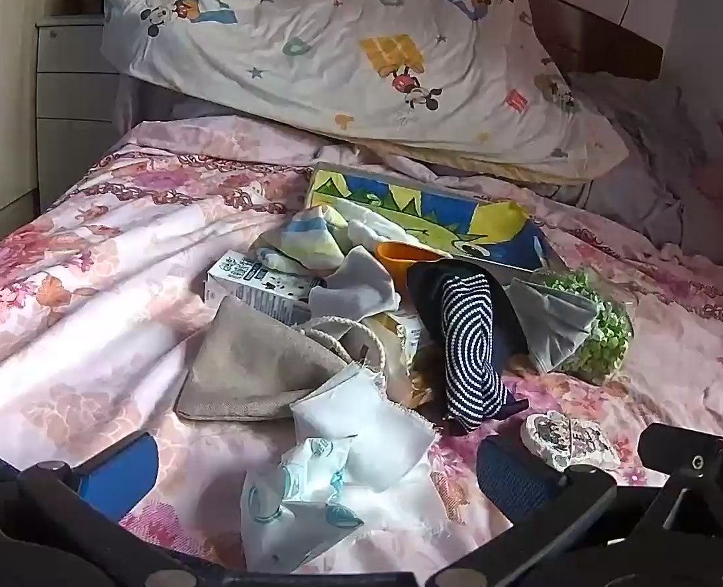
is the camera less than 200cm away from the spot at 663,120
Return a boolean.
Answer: true
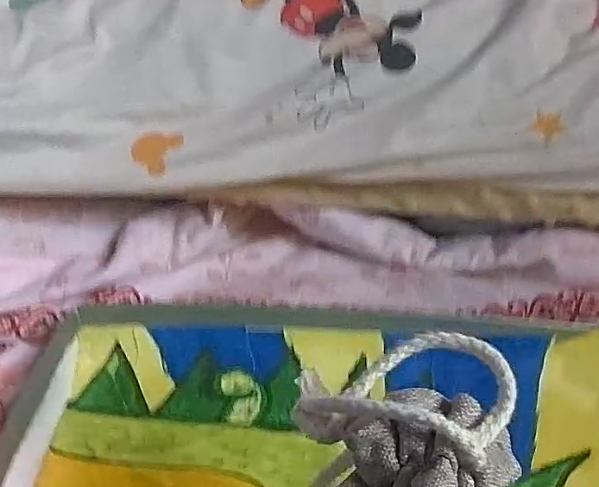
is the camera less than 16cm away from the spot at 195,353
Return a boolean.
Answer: false
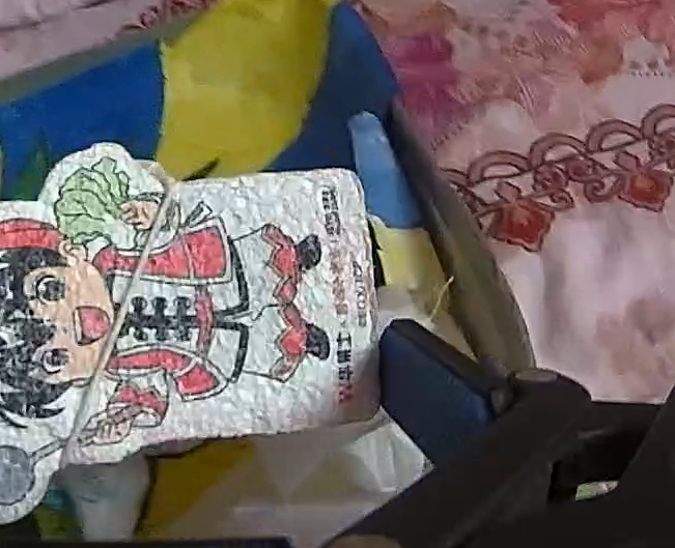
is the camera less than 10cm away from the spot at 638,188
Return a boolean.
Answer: false
